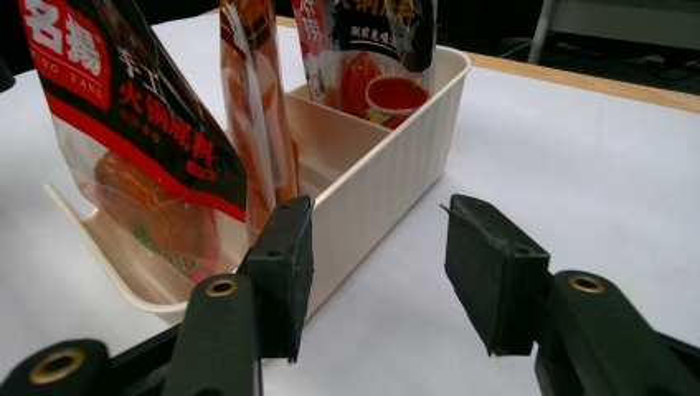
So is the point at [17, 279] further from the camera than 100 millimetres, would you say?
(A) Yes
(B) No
(A)

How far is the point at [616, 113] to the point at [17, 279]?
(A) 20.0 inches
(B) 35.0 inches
(A)

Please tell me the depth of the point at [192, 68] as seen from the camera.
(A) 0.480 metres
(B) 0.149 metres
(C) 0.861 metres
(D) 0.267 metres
(A)

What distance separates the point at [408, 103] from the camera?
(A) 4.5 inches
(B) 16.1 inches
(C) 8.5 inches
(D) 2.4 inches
(C)

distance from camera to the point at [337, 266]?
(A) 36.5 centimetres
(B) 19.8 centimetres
(B)

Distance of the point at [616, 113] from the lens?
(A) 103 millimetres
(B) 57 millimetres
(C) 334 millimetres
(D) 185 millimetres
(C)

